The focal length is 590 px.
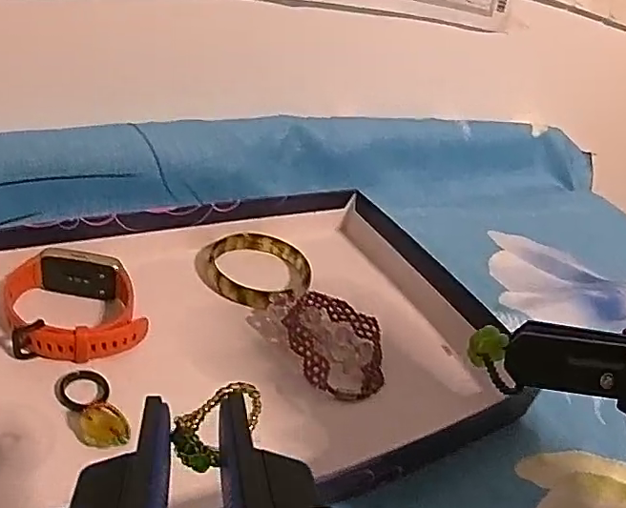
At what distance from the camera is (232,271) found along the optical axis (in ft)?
1.11

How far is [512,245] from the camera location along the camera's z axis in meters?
0.46

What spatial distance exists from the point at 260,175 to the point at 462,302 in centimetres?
18.2

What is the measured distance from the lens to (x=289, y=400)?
27.0 cm

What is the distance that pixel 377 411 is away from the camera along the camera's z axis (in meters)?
0.28

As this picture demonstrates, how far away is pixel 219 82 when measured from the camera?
40.6cm

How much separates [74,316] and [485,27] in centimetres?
44.8

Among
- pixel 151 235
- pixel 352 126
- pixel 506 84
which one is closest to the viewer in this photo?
pixel 151 235

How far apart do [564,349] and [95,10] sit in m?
0.32

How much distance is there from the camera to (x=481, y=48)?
527 mm

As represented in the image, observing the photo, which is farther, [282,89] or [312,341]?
[282,89]

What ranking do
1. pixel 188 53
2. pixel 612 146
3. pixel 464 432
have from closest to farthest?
pixel 464 432
pixel 188 53
pixel 612 146

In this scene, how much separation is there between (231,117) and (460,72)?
0.783ft

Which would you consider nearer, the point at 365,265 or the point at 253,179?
the point at 365,265

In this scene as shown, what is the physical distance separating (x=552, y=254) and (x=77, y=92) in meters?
0.38

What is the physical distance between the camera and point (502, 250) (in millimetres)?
444

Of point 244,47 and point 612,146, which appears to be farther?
point 612,146

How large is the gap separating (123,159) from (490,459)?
28.8 centimetres

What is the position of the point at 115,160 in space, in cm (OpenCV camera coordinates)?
(-12.9, -6.3, 36.9)

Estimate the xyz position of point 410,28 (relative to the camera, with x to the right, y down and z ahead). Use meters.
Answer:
(0.089, -0.190, 0.471)

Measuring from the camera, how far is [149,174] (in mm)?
383

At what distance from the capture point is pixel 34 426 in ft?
0.71

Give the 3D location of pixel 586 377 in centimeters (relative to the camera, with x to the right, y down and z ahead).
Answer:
(9.3, 4.0, 17.9)
